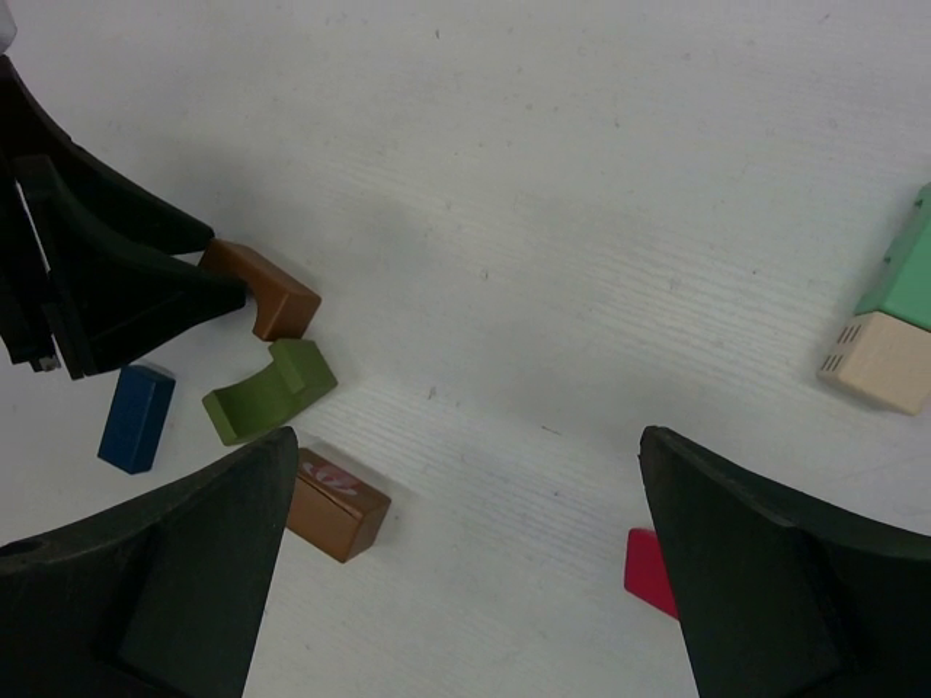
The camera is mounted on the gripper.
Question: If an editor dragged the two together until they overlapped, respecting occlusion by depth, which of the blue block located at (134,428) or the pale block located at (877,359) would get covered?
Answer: The blue block.

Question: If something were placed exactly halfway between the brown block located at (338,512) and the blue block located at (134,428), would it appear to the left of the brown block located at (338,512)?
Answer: Yes.

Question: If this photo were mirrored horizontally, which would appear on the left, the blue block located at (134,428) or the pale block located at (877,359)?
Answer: The pale block.

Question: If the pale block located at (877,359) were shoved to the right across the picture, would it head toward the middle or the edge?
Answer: The edge.

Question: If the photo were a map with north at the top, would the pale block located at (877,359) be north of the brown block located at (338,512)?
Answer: Yes.

